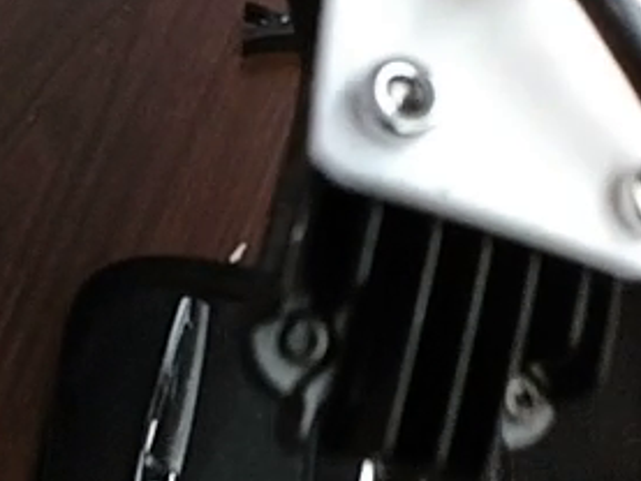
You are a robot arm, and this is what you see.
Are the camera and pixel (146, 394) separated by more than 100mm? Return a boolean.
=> True
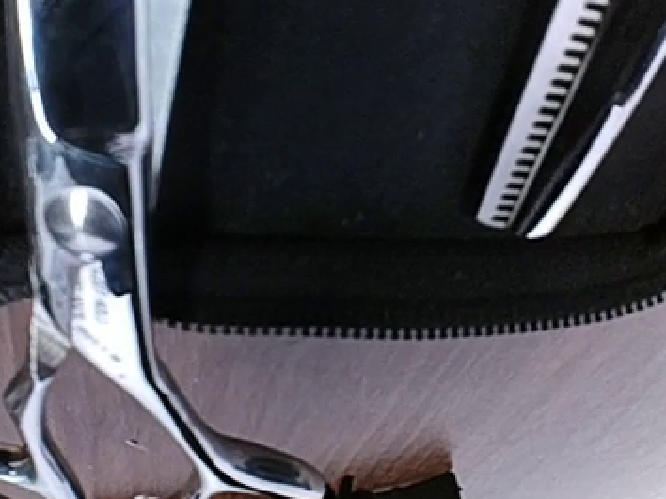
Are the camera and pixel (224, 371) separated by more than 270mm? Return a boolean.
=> False
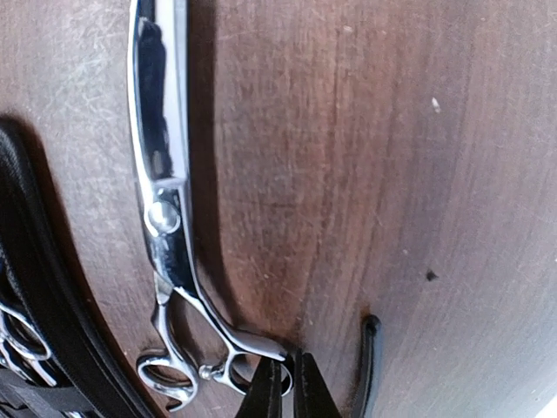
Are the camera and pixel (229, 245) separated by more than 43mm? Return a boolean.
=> True
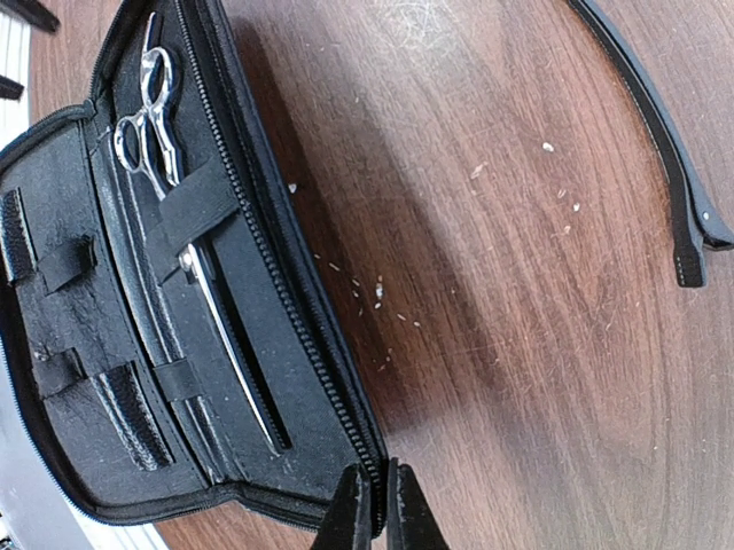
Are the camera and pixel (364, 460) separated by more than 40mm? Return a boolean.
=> True
